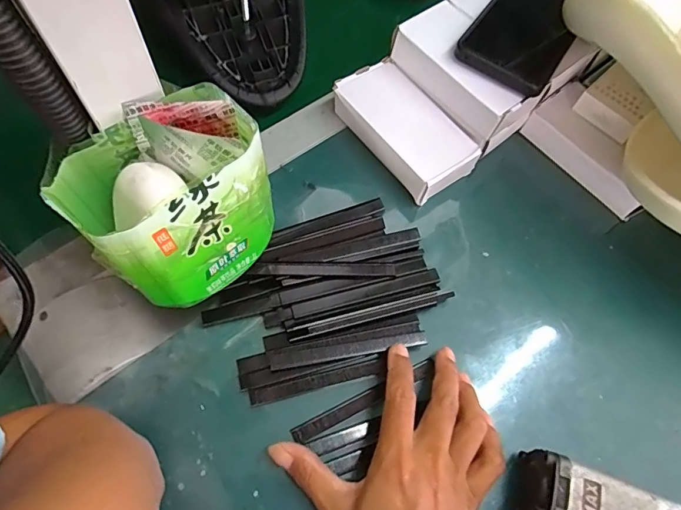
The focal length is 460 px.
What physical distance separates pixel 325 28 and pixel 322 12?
2.6 centimetres

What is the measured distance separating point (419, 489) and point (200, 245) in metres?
0.181

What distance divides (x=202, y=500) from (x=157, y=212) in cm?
18.5

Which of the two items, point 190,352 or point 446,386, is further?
point 190,352

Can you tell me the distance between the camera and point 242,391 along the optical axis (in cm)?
31.3

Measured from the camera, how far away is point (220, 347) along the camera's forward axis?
1.064ft

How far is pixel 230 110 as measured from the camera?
0.824 ft

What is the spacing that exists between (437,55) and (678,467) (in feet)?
1.157

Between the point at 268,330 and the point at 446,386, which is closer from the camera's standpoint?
the point at 446,386

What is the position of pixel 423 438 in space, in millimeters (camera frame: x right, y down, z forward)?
(50, 110, 274)

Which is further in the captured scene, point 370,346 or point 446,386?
point 370,346

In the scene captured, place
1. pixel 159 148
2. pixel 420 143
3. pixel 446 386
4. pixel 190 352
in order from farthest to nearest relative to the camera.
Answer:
1. pixel 420 143
2. pixel 190 352
3. pixel 446 386
4. pixel 159 148

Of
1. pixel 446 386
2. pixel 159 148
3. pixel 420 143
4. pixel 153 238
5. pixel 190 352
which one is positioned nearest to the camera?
pixel 153 238

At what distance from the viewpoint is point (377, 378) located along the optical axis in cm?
31.7

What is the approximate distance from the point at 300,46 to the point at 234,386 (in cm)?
30.4

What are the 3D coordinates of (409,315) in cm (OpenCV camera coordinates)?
(5.1, 4.5, 33.7)

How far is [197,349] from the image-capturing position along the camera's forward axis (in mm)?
323

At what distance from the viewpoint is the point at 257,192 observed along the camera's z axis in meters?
0.260

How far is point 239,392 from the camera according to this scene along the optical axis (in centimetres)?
31.3

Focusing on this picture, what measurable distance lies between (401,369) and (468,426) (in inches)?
2.03

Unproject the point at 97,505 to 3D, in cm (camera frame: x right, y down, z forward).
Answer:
(-8.8, 9.1, 16.5)

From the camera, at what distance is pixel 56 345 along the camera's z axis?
0.315 metres

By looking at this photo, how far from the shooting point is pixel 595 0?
11.80 inches
